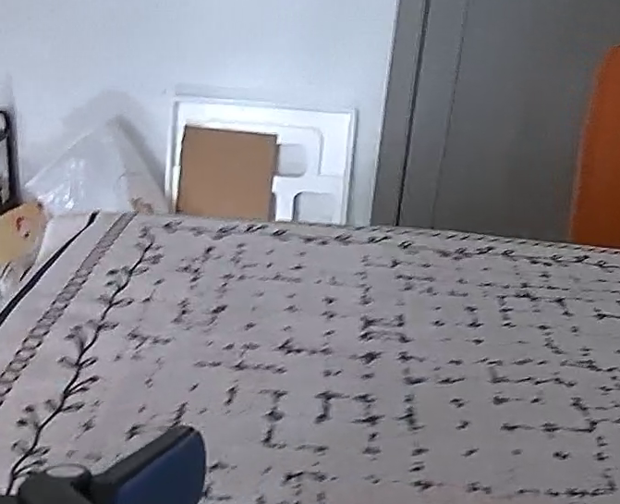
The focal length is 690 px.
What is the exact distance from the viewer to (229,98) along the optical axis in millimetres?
1687

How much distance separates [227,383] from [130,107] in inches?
59.44

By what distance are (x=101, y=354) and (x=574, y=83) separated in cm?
155.0

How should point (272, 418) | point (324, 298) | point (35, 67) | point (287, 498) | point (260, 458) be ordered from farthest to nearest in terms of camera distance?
point (35, 67) > point (324, 298) > point (272, 418) > point (260, 458) > point (287, 498)

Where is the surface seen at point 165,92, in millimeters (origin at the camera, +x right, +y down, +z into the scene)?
(-374, -400, 1697)

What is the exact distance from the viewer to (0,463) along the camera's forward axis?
0.268 metres

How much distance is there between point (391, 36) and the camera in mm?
1604

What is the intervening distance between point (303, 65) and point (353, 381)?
140.7 cm

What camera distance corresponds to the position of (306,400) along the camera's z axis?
0.325 meters

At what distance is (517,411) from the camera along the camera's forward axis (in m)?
0.321

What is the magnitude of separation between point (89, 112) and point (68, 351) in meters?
1.508

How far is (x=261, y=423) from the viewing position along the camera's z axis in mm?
309

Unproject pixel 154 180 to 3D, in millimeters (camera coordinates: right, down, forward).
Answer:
(-397, -180, 1715)

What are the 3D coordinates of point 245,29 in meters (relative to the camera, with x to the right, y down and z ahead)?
(-0.169, -0.541, 1.621)

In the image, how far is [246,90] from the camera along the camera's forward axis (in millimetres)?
1685

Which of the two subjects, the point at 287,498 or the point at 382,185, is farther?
the point at 382,185

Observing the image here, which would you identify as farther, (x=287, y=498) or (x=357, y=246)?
(x=357, y=246)

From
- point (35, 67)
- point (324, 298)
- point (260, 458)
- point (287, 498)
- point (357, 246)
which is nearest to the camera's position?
point (287, 498)

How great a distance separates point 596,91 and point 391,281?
1.371 feet

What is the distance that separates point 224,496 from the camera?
0.261 metres

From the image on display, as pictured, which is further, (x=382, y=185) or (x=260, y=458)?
(x=382, y=185)

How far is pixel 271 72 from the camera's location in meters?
1.663

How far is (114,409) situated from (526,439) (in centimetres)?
19.5
